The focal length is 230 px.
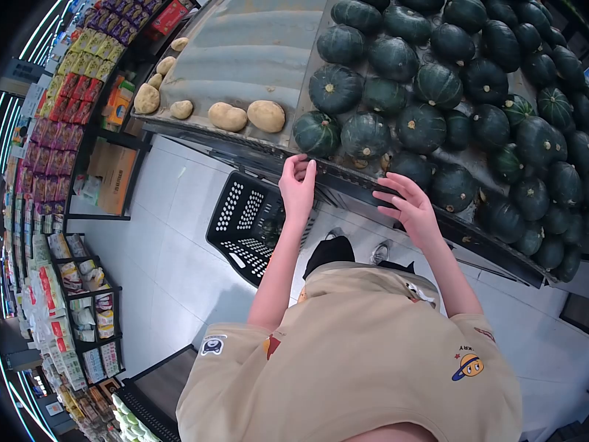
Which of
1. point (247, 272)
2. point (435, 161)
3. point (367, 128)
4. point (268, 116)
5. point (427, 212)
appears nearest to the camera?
point (427, 212)

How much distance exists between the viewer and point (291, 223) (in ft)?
1.263

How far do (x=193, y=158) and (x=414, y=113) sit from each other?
1.907 metres

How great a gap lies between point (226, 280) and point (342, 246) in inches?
43.92

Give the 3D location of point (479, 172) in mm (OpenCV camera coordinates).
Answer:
(382, -108, 348)

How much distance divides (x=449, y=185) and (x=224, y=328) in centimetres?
47.1

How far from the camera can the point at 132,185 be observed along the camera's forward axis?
6.978 ft

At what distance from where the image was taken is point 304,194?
383 millimetres

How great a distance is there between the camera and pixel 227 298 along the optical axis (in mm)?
1657

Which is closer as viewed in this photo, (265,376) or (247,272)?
(265,376)

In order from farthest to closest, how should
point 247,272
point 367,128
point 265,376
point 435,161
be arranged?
point 247,272 > point 435,161 > point 367,128 > point 265,376

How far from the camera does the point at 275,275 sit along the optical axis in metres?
0.382

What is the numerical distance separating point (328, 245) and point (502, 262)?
23.94 inches

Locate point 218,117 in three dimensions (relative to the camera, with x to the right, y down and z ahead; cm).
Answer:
(-19.5, -26.1, 50.6)

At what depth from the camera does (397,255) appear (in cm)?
127.4

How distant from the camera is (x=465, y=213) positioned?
0.389 m

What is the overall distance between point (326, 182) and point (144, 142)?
2580mm

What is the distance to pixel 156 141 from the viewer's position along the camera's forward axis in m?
2.094

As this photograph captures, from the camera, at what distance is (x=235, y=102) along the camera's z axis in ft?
1.763

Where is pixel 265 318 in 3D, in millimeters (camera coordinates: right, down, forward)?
(-53, 170, 371)

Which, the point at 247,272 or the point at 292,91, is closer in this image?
the point at 292,91

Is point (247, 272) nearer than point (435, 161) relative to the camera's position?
No

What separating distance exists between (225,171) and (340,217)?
3.262 feet
